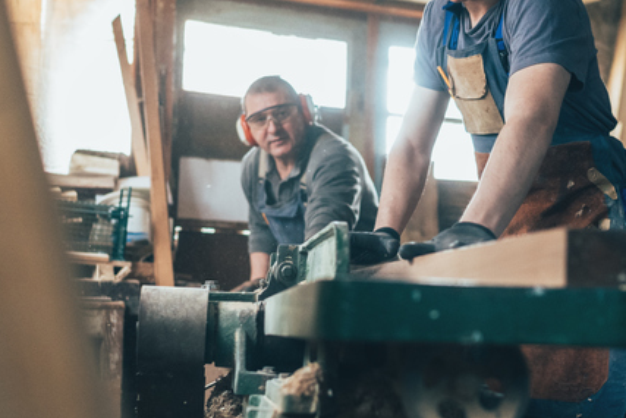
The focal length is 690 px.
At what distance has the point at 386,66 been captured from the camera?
188 inches

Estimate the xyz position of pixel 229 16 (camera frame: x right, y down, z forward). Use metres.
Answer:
(-0.54, -1.24, 4.55)

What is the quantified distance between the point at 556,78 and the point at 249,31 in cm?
356

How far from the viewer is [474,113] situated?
1671 mm

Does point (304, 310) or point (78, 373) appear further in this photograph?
point (304, 310)

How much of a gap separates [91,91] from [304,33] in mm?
1435

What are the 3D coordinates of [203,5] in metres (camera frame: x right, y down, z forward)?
(-0.70, -1.30, 4.49)

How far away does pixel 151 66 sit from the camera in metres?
4.15

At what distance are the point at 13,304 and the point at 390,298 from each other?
36 cm

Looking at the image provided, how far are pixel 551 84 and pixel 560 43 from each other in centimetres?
10

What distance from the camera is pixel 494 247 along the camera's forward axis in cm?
73

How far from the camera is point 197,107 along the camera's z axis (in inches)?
176

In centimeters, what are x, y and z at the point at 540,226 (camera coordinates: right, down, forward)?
(48, 4, 147)

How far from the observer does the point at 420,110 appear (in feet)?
6.01

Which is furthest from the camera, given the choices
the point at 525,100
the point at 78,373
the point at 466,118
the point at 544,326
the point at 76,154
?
the point at 76,154

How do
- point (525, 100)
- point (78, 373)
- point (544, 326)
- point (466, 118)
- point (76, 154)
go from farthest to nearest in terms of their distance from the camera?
point (76, 154) > point (466, 118) > point (525, 100) > point (544, 326) > point (78, 373)

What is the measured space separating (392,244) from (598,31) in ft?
14.0

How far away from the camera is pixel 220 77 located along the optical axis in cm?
454

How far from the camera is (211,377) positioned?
129 inches

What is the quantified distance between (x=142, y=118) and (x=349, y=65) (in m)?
1.44

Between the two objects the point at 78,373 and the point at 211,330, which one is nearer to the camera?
the point at 78,373

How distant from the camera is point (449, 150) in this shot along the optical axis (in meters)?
4.85

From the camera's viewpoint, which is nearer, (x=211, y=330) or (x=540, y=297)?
(x=540, y=297)
